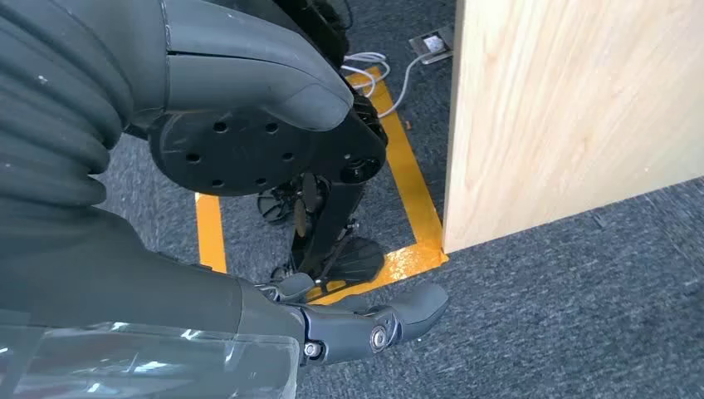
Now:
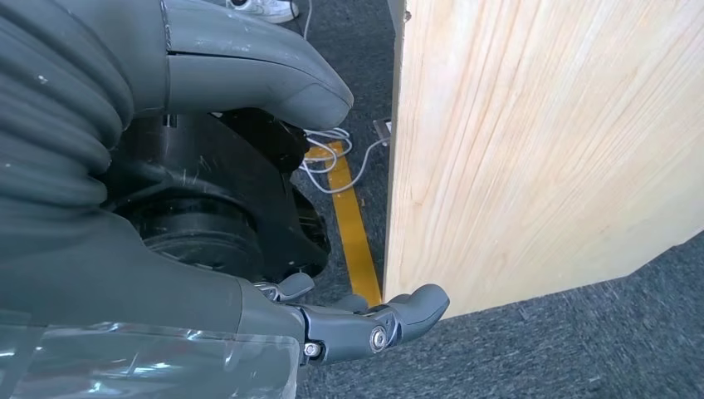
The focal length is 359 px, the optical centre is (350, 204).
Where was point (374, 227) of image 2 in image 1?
[423, 149]
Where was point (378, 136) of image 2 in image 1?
[416, 55]
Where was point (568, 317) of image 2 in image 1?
[654, 220]
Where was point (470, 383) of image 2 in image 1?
[544, 296]
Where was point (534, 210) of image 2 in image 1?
[631, 64]
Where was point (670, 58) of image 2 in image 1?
out of view
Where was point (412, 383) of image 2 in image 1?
[480, 301]
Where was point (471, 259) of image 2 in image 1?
[546, 146]
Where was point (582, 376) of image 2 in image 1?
[676, 280]
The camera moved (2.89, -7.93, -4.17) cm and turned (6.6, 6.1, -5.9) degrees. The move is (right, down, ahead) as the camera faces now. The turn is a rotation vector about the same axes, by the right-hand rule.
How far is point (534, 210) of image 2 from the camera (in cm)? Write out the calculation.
Same point in image 1: (631, 64)
Lens distortion: small
With the camera's turn undone = (631, 64) rotated by (-6.6, -6.1, 5.9) degrees = (576, 142)
Disparity in y = 142 − 210 = -68 px
Pixels from centre = 142 − 204 = -62 px
Depth = (focal length × move down − pixels from centre × move ahead) / disparity = (359 × (-7.93) − (-62) × (-4.17)) / (-68) = (-2846.87 − 258.54) / (-68) = -3105.41 / (-68) = 45.7 cm
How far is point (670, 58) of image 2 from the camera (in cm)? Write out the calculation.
Same point in image 1: out of view, so can't triangulate
Estimated depth ≈ 27.6 cm
